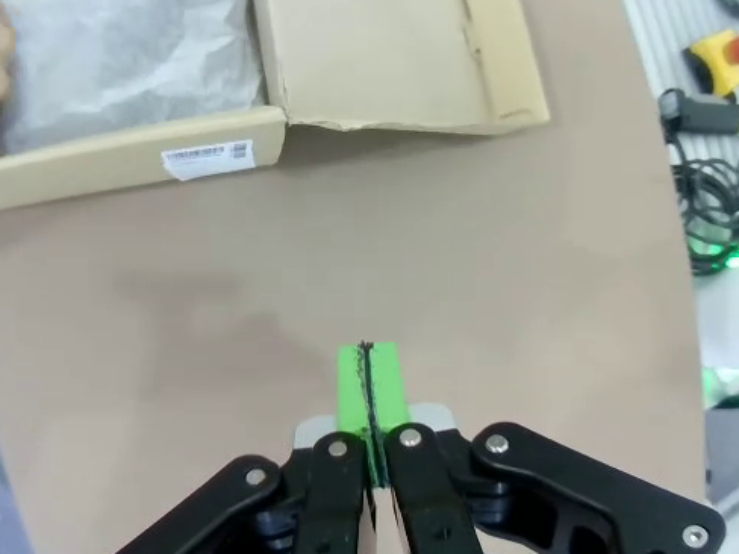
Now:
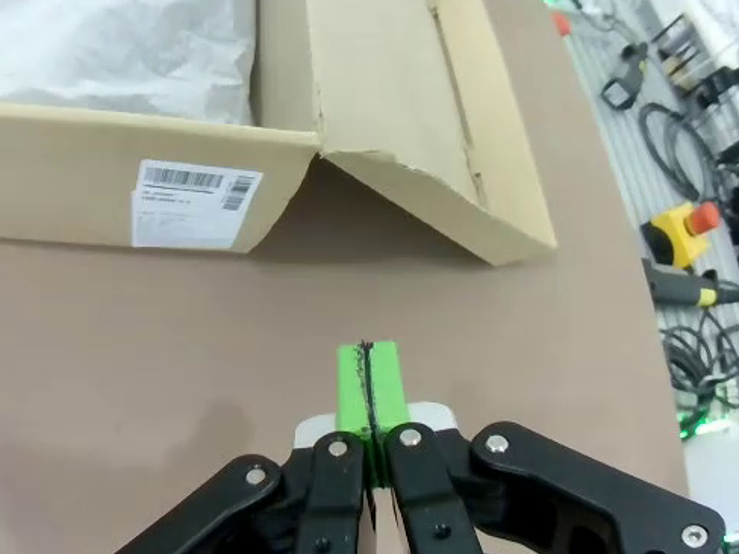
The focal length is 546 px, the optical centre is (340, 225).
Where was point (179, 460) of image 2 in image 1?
[240, 335]
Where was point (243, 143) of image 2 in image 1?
[227, 130]
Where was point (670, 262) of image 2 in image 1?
[709, 90]
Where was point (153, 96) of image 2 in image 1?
[159, 87]
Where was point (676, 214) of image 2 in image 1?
[715, 42]
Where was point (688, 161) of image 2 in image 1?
out of view
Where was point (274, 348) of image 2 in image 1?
[302, 239]
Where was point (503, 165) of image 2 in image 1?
[499, 40]
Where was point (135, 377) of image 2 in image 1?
[200, 280]
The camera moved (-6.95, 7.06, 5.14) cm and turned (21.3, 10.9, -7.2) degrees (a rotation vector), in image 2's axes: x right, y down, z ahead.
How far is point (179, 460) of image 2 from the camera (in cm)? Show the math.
Same point in image 1: (240, 335)
Lens distortion: too large to triangulate
Depth ≈ 24.2 cm
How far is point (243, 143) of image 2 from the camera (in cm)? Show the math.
Same point in image 1: (227, 130)
Lens distortion: small
Corrected for the turn = (227, 130) rotated by (-21.3, -10.9, 7.2) degrees = (113, 315)
Parallax in y = 315 - 143 = 172 px
Pixels from centre = 315 - 225 = 90 px
Depth = (focal length × move down - pixels from centre × move ahead) / parallax = (546 × 7.06 - 90 × 5.14) / 172 = (3854.76 - 462.6) / 172 = 3392.16 / 172 = 19.7 cm
